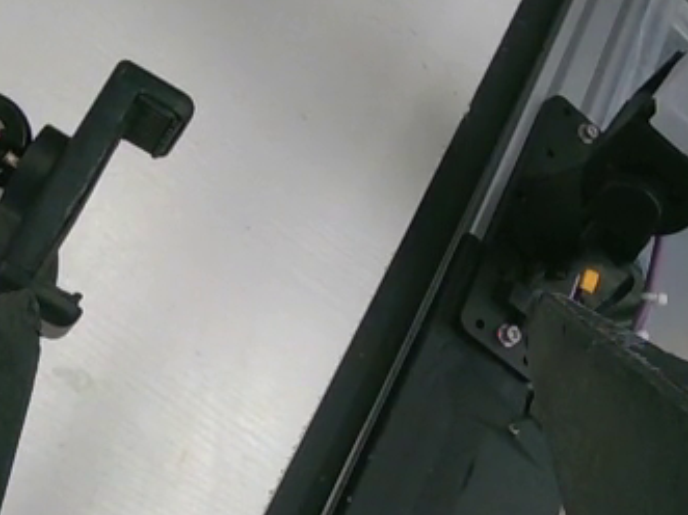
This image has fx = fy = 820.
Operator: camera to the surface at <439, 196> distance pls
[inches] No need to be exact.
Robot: About 20 inches.
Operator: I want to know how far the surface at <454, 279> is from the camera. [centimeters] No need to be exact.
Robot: That's 50 centimeters.
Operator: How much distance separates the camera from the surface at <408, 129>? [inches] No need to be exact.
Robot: It's about 20 inches away.
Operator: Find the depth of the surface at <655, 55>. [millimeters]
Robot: Estimated at 657 millimeters.
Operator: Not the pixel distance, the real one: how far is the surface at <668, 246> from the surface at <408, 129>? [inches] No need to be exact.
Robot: approx 9 inches
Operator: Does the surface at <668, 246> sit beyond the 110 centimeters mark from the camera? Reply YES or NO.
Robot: NO
